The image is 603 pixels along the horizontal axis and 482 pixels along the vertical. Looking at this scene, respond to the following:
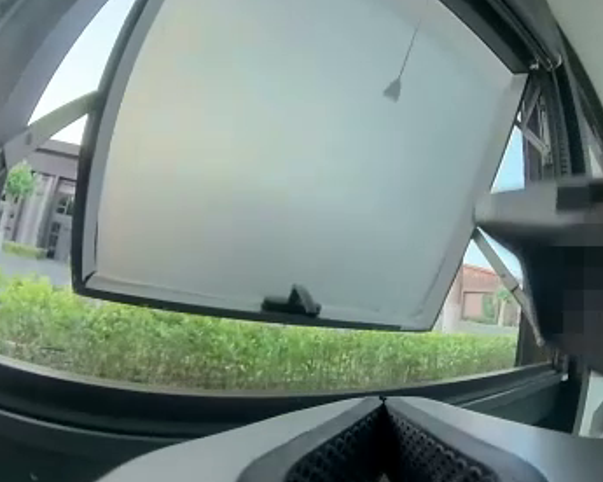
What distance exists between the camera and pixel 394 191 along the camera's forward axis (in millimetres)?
530

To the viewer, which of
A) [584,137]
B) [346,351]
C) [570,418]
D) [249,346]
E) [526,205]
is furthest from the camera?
[346,351]

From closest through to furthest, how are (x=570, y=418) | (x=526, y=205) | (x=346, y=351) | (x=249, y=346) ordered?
(x=526, y=205), (x=570, y=418), (x=249, y=346), (x=346, y=351)

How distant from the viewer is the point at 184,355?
1.061m

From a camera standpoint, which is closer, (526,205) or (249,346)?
(526,205)

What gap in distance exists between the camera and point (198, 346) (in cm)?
107.1

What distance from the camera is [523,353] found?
380mm

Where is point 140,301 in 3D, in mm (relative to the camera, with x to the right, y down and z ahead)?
(-292, 100, 459)

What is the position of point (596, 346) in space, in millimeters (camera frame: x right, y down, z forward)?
(157, 56, 78)

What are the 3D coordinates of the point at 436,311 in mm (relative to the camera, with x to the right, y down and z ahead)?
(343, 184, 604)

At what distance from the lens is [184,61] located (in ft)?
1.276

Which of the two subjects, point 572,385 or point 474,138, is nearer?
point 572,385

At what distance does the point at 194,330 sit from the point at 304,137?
958 mm

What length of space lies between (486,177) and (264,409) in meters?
0.686

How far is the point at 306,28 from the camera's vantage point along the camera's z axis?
0.411 m

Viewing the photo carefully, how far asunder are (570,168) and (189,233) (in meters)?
0.748

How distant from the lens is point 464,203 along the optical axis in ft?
1.881

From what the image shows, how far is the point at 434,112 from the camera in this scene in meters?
0.503

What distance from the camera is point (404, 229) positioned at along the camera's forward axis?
557 millimetres

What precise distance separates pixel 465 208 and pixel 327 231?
0.364m

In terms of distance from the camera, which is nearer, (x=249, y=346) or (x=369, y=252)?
(x=369, y=252)

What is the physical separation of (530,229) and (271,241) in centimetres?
42.7

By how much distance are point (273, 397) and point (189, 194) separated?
1.223 ft
